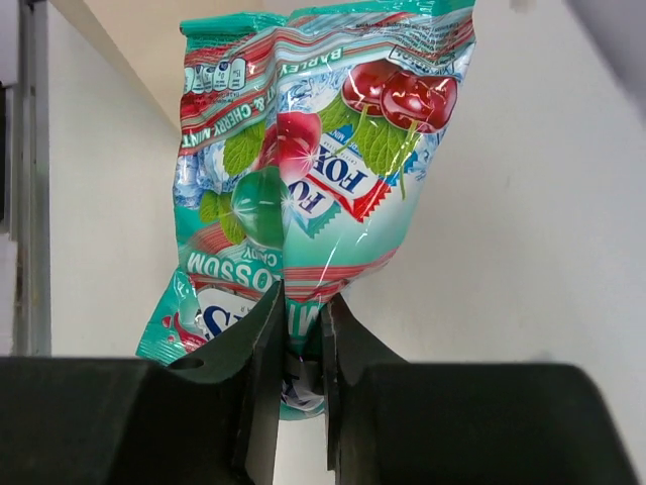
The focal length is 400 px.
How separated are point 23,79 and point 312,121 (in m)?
0.631

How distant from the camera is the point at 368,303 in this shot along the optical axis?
398 mm

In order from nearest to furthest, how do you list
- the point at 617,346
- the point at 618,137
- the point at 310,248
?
the point at 310,248 < the point at 617,346 < the point at 618,137

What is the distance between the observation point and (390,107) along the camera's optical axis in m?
0.127

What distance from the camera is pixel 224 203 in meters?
0.160

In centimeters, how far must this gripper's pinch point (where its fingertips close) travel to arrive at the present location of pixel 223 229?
4.3

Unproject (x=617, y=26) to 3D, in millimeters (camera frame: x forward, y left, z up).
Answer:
(450, -338, 254)

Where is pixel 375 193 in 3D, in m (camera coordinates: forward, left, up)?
(0.119, -0.016, 0.017)

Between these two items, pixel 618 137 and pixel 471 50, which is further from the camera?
pixel 618 137

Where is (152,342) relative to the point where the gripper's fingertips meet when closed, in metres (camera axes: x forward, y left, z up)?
(0.011, 0.063, -0.022)

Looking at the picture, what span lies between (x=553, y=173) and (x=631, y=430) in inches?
9.87

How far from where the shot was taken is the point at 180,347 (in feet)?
0.514

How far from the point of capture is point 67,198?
480mm

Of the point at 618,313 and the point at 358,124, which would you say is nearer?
the point at 358,124

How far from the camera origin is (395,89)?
0.129 metres

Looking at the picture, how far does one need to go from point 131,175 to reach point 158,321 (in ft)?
1.239

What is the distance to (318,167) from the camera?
122 millimetres

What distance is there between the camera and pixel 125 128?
19.77 inches

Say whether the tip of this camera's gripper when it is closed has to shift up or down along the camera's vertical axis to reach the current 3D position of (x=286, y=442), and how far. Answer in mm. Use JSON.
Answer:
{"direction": "down", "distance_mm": 164}

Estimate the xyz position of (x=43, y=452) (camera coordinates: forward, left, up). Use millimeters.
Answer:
(30, 21, -15)

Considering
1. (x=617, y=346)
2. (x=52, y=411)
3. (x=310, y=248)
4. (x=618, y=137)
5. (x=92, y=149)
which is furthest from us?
(x=92, y=149)

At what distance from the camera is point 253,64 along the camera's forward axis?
158mm

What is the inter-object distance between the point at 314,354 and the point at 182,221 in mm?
87

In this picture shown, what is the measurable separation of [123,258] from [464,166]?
15.54 inches

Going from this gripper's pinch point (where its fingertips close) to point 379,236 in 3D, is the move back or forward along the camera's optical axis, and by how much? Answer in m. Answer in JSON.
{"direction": "back", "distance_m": 0.032}

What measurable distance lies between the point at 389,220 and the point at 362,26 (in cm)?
7.2

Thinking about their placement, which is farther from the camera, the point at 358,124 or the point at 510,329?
the point at 510,329
